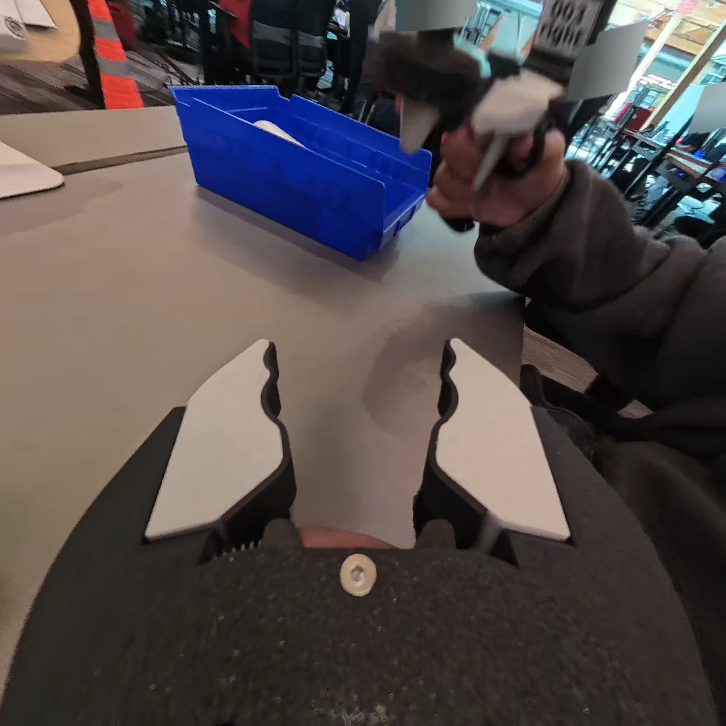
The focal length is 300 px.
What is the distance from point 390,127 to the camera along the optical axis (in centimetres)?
178.6

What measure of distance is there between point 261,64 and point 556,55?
2963 millimetres

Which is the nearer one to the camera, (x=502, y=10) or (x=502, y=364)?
(x=502, y=364)

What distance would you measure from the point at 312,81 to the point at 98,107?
2.512 meters

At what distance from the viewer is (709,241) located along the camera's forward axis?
2200 millimetres

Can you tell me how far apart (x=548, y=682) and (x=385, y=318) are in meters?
0.313

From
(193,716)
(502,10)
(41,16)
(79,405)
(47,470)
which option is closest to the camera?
(193,716)

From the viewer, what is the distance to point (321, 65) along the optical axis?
3061mm

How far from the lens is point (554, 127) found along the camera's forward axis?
227 mm

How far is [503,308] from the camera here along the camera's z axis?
42.4 cm

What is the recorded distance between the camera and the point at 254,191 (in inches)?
15.55

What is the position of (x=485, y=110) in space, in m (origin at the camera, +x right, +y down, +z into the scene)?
(0.064, -0.133, 0.160)

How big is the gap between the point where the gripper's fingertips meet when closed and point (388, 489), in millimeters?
124

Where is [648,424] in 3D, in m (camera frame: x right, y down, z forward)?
(0.300, 0.064, 0.320)

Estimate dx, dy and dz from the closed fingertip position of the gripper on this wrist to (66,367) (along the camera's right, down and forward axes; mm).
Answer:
(-207, 13, 70)

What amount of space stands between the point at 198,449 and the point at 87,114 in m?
0.711

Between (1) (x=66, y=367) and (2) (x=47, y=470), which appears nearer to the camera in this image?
(2) (x=47, y=470)

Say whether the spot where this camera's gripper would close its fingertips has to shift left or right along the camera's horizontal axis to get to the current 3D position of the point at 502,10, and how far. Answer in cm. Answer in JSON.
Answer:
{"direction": "right", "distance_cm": 172.4}

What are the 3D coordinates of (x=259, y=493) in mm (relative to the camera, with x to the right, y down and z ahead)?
(-22, 28, 65)

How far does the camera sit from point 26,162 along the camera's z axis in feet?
1.161

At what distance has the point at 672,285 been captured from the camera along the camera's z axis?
32.8cm

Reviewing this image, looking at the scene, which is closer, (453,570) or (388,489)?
(453,570)

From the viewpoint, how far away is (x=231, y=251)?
34.9cm

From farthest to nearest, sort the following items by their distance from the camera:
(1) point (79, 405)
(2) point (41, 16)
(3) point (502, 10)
1. (3) point (502, 10)
2. (2) point (41, 16)
3. (1) point (79, 405)

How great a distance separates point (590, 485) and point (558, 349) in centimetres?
181.0

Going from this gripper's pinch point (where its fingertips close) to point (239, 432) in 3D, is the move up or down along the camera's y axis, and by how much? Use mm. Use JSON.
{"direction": "down", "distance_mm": 28}

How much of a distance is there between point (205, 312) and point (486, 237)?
0.986 feet
